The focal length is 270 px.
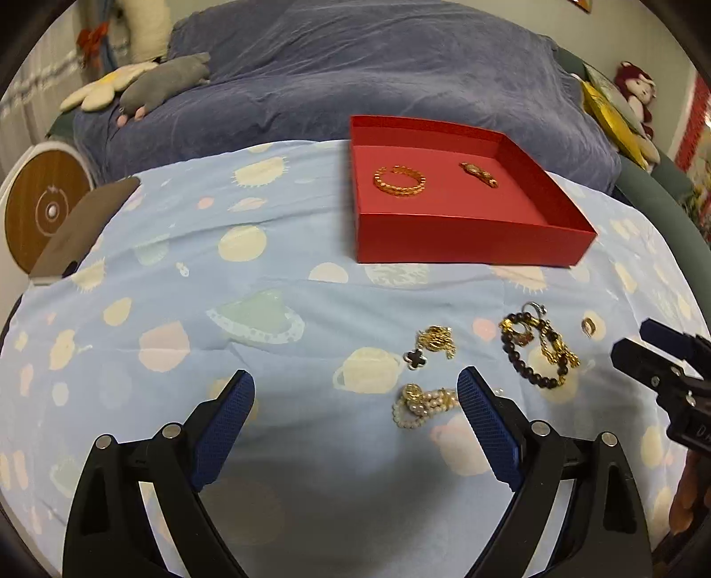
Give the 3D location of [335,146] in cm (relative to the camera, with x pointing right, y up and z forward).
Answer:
(-3.0, 21.3, 34.4)

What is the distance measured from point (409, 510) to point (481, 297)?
6.27 inches

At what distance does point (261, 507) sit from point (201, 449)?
0.09 metres

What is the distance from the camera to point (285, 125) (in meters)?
0.66

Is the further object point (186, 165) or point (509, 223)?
point (186, 165)

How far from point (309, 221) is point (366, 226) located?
0.263ft

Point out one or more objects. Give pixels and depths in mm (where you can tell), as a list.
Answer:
- gold bangle (399, 181)
- gold clover pendant (433, 345): 177 mm
- red tray (467, 242): 202 mm
- pearl strand (425, 403)
- small gold watch (479, 174): 311 mm
- gold hoop earring (589, 325)

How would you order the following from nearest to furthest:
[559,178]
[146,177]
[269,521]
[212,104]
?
[269,521] < [146,177] < [559,178] < [212,104]

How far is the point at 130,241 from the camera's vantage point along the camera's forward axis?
0.23 metres

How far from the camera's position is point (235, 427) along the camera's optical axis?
0.09 meters

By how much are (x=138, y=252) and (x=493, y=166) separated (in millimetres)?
471

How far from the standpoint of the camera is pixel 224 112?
0.61m

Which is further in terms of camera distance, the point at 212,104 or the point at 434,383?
the point at 212,104

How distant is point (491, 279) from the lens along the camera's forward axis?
209 mm

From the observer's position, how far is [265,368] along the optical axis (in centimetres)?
16.0

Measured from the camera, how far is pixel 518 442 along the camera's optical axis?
6.3cm

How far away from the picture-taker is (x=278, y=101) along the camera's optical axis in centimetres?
61.8

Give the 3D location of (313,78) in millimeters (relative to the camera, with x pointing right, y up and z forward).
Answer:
(-143, 729, 689)
